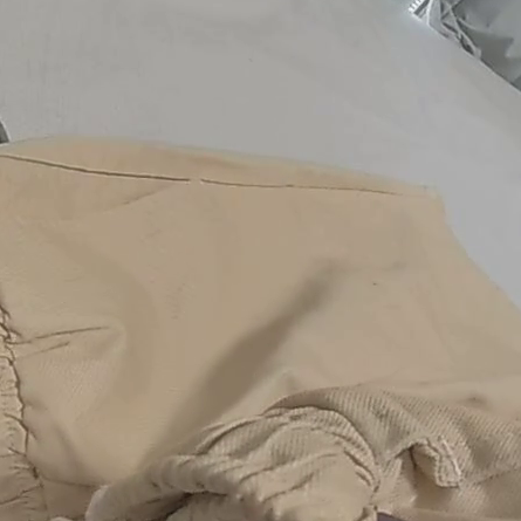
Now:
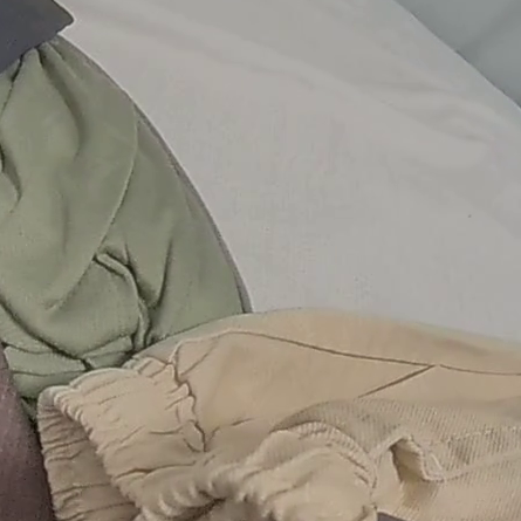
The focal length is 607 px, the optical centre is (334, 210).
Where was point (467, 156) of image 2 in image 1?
[260, 8]
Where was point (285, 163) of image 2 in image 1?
[55, 31]
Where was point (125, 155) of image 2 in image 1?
out of view
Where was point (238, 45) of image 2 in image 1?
out of view
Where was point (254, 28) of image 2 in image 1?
out of view
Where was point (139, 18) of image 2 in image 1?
out of view
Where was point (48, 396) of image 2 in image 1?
out of view
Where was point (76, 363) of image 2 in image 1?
out of view
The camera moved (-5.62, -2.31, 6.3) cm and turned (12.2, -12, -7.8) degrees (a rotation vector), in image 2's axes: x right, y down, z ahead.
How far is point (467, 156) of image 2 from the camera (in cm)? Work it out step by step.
Same point in image 1: (260, 8)
Lens distortion: too large to triangulate
Estimated depth ≈ 60.7 cm
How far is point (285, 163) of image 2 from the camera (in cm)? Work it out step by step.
Same point in image 1: (55, 31)
Lens distortion: too large to triangulate
Estimated depth ≈ 32.5 cm
